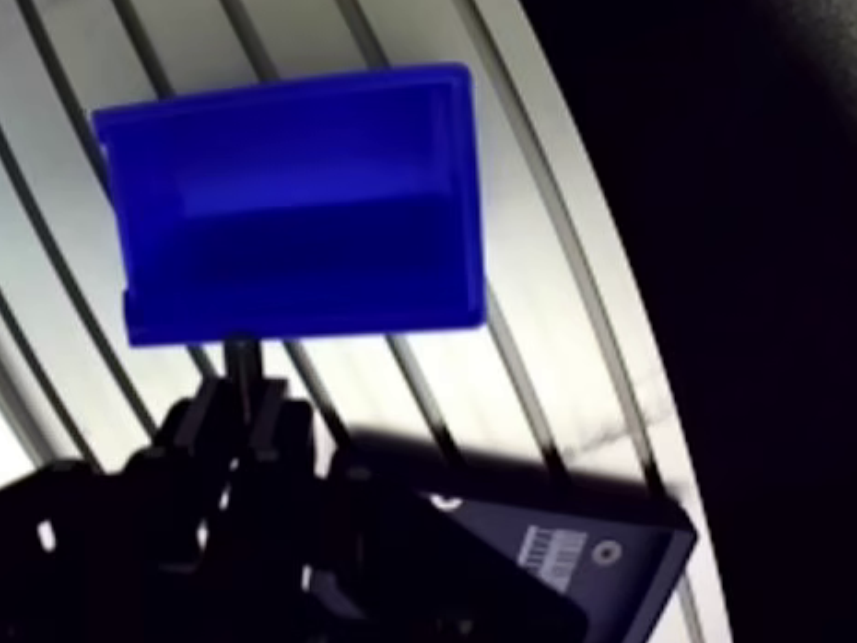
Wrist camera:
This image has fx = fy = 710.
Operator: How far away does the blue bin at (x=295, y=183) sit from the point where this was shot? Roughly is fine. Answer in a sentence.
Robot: The blue bin at (x=295, y=183) sits 0.34 metres from the camera.
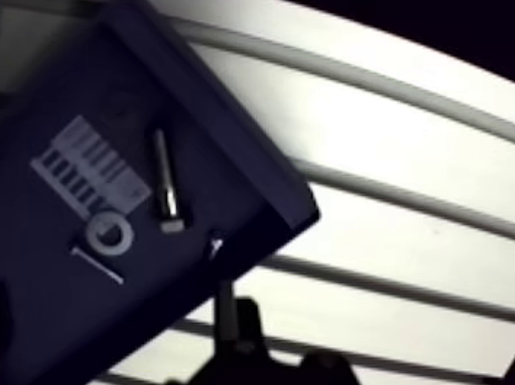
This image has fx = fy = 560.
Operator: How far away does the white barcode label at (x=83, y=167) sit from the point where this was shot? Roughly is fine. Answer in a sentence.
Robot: The white barcode label at (x=83, y=167) sits 0.25 metres from the camera.
